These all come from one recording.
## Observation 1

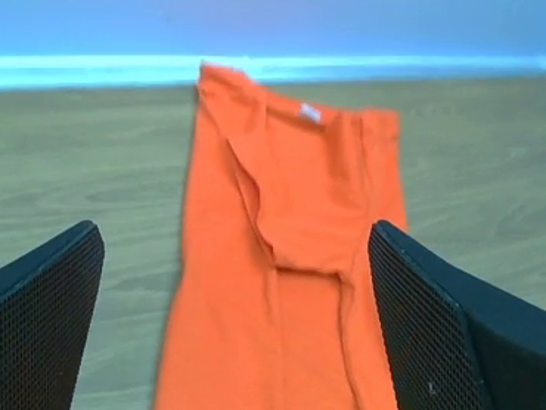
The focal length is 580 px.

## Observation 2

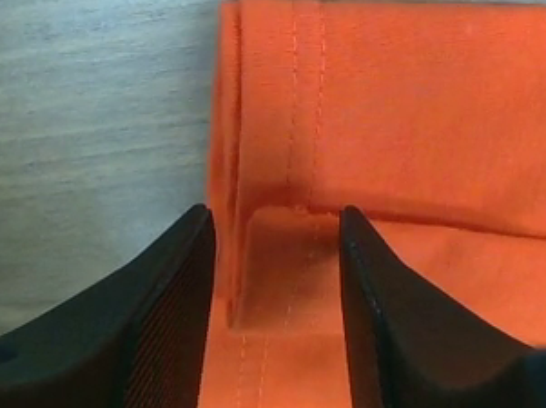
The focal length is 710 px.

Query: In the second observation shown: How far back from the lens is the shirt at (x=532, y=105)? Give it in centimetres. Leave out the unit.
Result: 15.9
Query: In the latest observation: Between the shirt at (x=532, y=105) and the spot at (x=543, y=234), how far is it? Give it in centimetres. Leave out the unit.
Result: 3.3
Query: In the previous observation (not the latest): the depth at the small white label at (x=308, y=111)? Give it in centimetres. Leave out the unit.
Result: 65.7
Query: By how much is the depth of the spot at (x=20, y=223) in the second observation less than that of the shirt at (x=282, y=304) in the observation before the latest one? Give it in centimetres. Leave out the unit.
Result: 35.1
